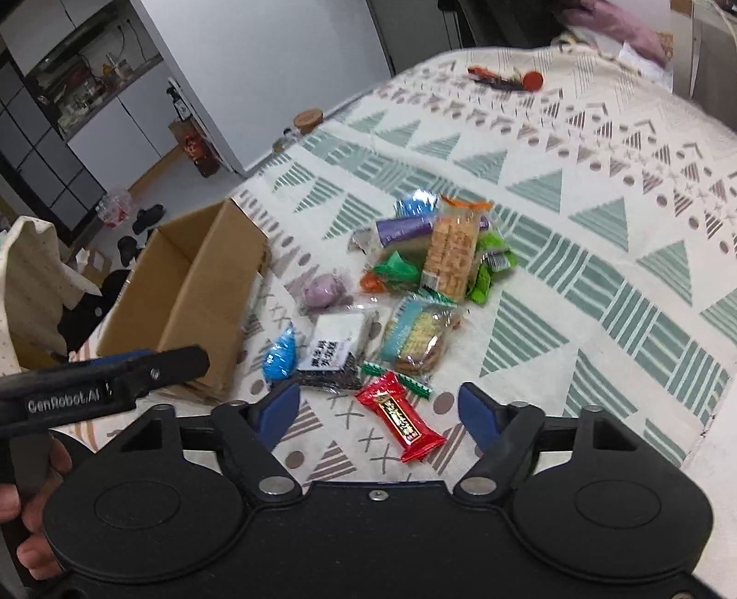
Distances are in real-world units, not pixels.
> How far is the spot at pixel (515, 444) to the spot at pixel (585, 249)? Reply in plain English.
Looks like 268 millimeters.
> the spot at pixel (515, 444) vs the spot at pixel (296, 475), which is further away
Reply in plain English.
That would be the spot at pixel (296, 475).
> What distance separates the spot at pixel (408, 368) from the spot at pixel (639, 214)? Reply in plain English.
About 285 millimeters, straight-line.
> please estimate depth for the spot at pixel (408, 368)
Reply in plain English.
Estimated at 251 millimeters.
> Tell me the distance between the camera and the spot at pixel (257, 334). Reply in plain English.
It's roughly 351 millimeters from the lens.
> Depth estimate for the spot at pixel (639, 214), please. Reply in plain English.
Roughly 271 millimeters.
> The spot at pixel (671, 370) from the spot at pixel (257, 334), distance? Reply in plain English.
Around 396 millimeters, point to point.
> How far does the spot at pixel (585, 249) lie from the point of view of this shot? Reply in plain English.
Roughly 271 millimeters.
